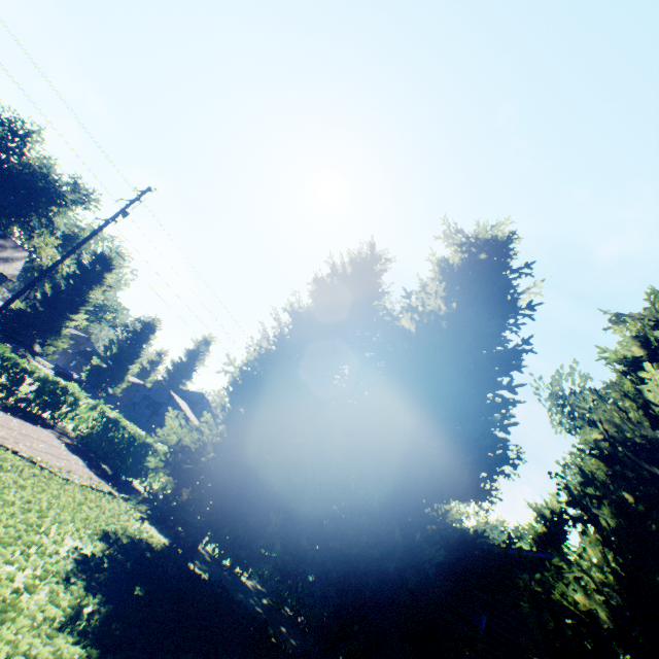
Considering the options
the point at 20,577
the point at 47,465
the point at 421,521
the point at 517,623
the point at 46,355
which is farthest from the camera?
the point at 46,355

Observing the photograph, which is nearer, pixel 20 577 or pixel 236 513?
pixel 20 577

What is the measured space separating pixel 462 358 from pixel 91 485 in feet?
37.8

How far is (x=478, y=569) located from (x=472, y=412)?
10.6 ft

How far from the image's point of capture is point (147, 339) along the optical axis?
55969 mm

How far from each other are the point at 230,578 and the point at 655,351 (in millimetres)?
12755

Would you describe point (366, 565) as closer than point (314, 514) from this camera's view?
Yes

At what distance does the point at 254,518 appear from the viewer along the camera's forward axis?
7898 millimetres

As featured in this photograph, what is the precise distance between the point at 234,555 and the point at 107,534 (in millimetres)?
2920

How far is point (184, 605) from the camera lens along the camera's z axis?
6.50 metres

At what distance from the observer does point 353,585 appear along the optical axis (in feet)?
21.2

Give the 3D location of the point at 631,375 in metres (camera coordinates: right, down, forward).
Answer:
(7.70, 1.17, 8.39)

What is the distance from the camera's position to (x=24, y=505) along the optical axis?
6.68 metres

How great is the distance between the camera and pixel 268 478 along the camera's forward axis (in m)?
9.24

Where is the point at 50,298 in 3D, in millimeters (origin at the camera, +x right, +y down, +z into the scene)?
(-30220, -3407, 35750)

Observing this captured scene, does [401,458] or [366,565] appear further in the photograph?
[401,458]

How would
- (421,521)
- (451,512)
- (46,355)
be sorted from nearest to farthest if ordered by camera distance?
(421,521) < (46,355) < (451,512)

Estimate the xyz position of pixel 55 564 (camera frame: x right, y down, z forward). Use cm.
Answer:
(-450, 386, 540)

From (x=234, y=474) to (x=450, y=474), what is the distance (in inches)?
204

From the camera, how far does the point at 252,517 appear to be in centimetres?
794

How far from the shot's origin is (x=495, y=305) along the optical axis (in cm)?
980

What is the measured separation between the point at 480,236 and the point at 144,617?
13.0 meters

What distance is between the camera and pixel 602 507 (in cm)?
665
